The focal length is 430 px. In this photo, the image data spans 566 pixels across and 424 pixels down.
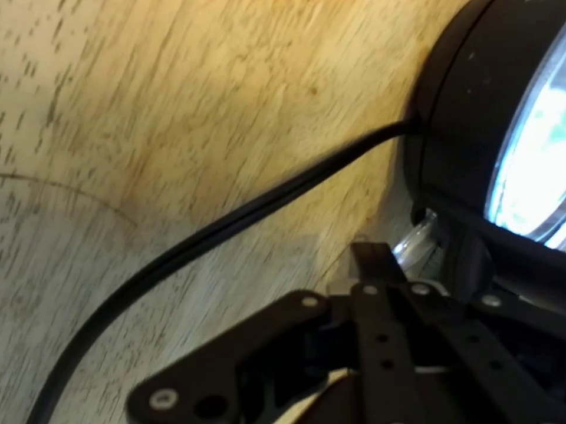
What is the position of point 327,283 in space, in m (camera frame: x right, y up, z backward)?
(0.023, -0.038, -0.226)

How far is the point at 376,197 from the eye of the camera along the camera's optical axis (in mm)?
221

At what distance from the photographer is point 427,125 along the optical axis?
0.629 ft

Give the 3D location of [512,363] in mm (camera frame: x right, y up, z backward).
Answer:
(47, -31, -87)

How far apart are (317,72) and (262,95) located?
0.026 metres

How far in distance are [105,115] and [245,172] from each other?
55 millimetres

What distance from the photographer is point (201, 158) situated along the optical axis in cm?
15.1

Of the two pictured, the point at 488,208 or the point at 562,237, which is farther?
the point at 562,237

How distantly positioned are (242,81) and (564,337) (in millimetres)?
119

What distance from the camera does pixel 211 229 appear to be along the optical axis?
14.1cm

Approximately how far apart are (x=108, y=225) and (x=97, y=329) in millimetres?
34

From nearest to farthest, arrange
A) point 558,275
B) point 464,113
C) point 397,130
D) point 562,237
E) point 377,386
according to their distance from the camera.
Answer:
1. point 377,386
2. point 558,275
3. point 464,113
4. point 397,130
5. point 562,237

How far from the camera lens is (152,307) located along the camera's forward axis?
16.6cm

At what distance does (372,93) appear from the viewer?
188mm

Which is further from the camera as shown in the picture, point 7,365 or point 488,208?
point 488,208

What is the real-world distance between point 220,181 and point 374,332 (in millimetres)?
85

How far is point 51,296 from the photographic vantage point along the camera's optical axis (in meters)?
0.140

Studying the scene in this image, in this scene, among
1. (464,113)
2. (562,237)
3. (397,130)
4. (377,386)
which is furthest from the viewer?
(562,237)

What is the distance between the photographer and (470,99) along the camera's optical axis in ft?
0.567

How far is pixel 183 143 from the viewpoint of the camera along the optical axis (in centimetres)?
14.5

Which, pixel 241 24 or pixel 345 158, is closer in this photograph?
pixel 241 24

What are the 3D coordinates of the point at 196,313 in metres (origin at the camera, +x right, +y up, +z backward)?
(-0.036, -0.042, -0.180)

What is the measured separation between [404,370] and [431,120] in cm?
13.3
